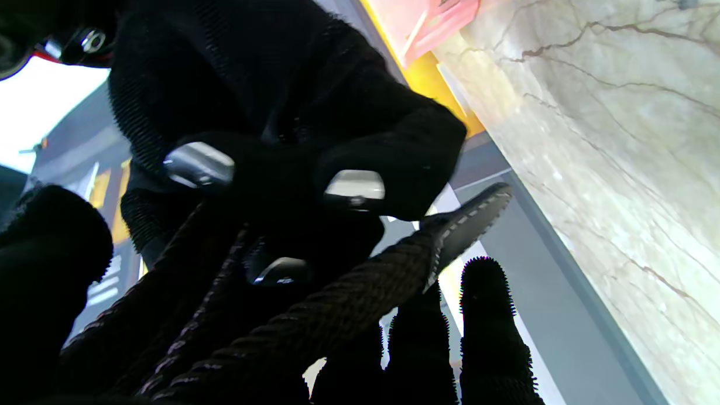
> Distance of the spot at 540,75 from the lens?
25.5 centimeters
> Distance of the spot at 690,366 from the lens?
23.8 centimeters
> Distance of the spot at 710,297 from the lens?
18.2 centimeters
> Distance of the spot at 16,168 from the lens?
109.7 centimeters
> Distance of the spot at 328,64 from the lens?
10.5 centimeters
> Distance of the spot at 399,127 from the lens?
8.5 centimeters
